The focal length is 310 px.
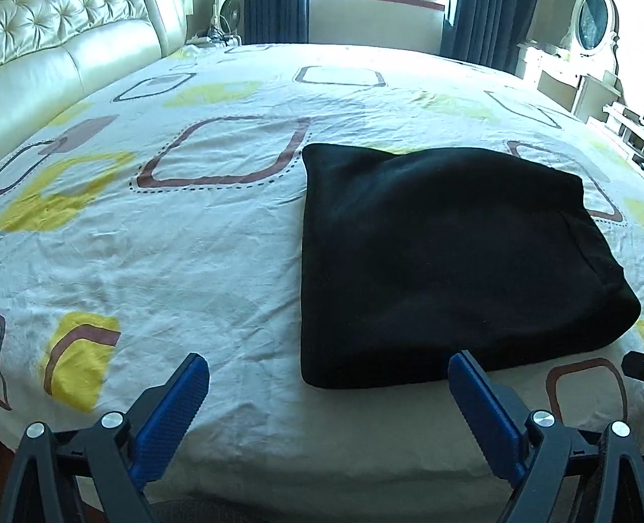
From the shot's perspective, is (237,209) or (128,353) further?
(237,209)

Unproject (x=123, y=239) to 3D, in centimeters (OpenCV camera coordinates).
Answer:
(-19.4, -2.2, 25.9)

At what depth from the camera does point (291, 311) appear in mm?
207

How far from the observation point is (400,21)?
219.9 centimetres

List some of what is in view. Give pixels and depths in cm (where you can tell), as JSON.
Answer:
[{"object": "white sheet", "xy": [177, 255], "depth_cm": 24.3}, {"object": "cream tufted headboard", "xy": [36, 58]}, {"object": "black pants", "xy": [451, 255], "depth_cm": 20.6}, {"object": "vanity mirror", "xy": [593, 17]}]

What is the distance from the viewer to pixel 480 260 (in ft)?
0.677

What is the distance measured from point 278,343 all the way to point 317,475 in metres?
0.085

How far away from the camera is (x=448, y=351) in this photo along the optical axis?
6.25 inches

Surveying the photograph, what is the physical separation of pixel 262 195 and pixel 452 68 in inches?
46.38

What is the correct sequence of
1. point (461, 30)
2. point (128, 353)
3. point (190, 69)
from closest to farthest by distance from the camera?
point (128, 353) → point (190, 69) → point (461, 30)

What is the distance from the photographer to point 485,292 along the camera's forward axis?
18.9 centimetres

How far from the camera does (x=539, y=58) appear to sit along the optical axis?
1.741 m

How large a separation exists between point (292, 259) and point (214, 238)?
7.5cm

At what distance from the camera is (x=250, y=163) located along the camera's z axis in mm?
355

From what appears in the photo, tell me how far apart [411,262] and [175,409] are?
16.4 cm

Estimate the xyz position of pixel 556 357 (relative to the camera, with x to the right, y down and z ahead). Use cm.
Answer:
(17.6, 7.1, 17.7)

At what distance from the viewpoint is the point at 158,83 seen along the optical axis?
74.7cm

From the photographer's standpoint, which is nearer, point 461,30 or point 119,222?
point 119,222
